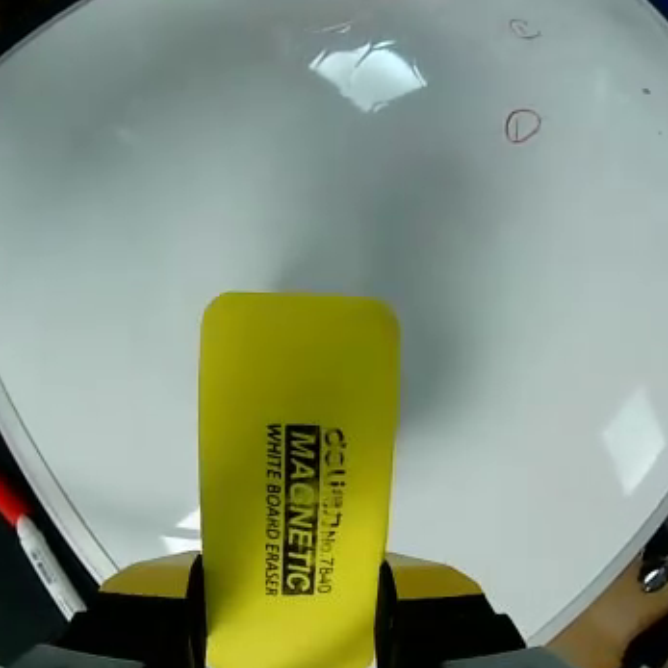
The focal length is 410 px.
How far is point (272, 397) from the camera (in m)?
0.089
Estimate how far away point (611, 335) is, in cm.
18.3
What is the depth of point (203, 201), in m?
0.185
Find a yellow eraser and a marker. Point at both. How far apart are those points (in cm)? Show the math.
Yellow eraser: pixel (301, 368), depth ≈ 9.1 cm
Marker: pixel (4, 499), depth ≈ 18.1 cm
Gap across the image ≈ 17.9 cm
Depth gap = 18.1 - 9.1 = 9.0 cm
Total distance = √(gap across the image² + depth gap²) = √(17.9² + 9.0²) = 20.0 cm
